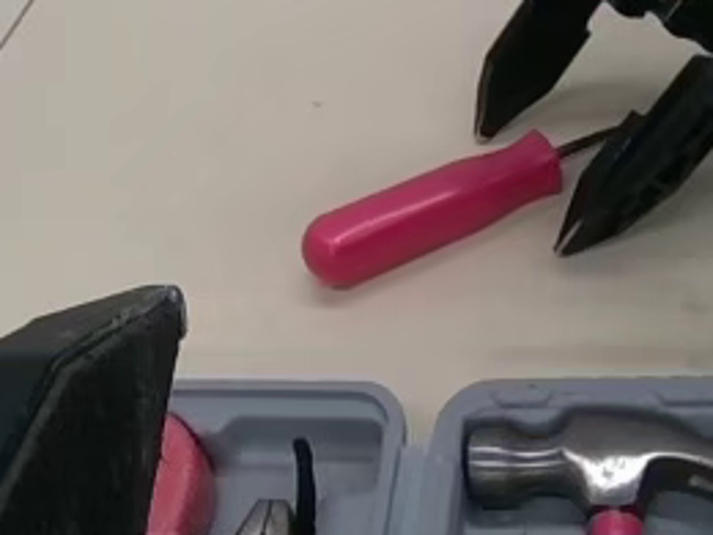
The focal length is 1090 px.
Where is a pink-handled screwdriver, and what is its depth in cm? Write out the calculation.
Position in the image: (451, 201)
Edges: (446, 166), (473, 232)
Size in pixels = sqrt((473 - 446)**2 + (232 - 166)**2) = 71 px
Real size ~ 2.3 cm
Depth = focal length * real size / size in pixels = 1090 * 2.3 / 71 = 35.3 cm
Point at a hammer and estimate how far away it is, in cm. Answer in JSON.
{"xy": [604, 459], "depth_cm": 26.0}
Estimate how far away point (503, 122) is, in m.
0.377
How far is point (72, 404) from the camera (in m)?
0.075
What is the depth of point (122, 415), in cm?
8.5
